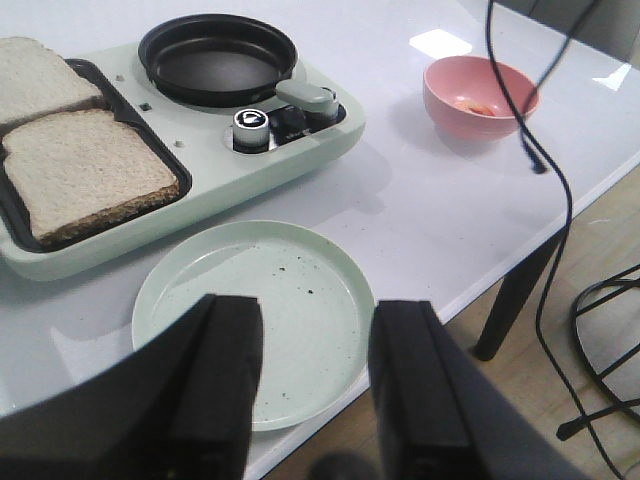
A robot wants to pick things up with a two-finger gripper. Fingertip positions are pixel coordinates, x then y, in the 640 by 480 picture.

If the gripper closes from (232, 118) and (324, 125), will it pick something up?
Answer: No

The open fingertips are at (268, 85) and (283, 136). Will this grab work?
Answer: No

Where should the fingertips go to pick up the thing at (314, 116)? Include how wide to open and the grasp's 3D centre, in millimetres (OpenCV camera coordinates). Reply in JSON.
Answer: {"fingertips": [[260, 111], [349, 116]], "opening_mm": 86, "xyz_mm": [-15, -103, 480]}

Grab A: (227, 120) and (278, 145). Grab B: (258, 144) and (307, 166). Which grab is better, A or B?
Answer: A

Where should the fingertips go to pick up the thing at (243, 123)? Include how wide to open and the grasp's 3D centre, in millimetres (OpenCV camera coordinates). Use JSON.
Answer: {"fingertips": [[221, 133], [280, 135]], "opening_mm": 53, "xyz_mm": [-64, -79, 456]}

